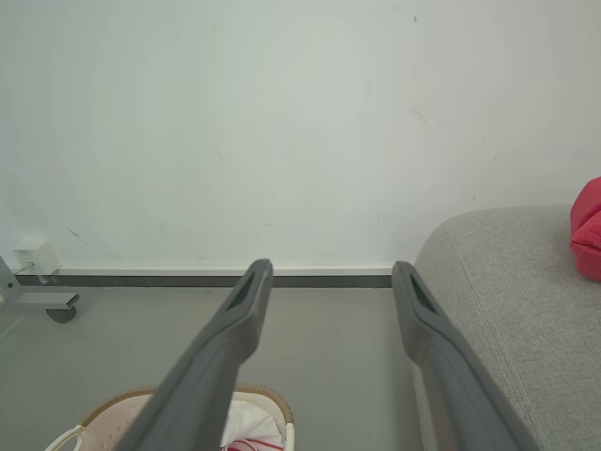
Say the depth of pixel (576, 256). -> 237 millimetres.
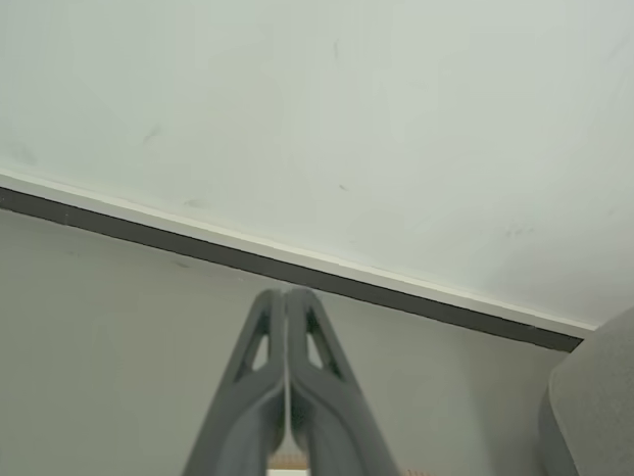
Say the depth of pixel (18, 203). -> 724 millimetres.
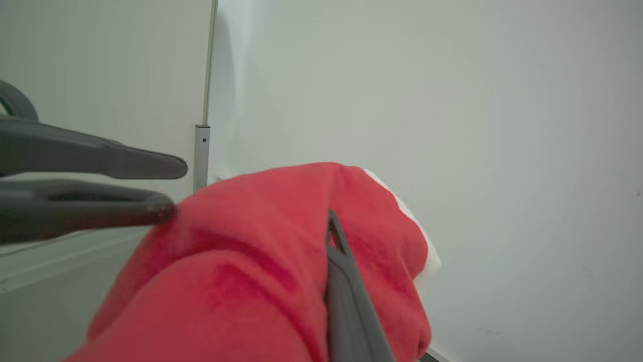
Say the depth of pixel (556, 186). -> 357 millimetres.
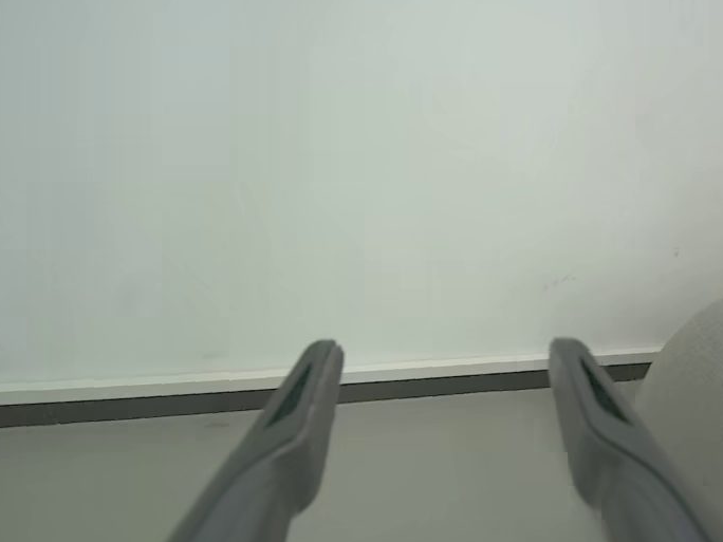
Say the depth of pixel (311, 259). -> 664 millimetres.
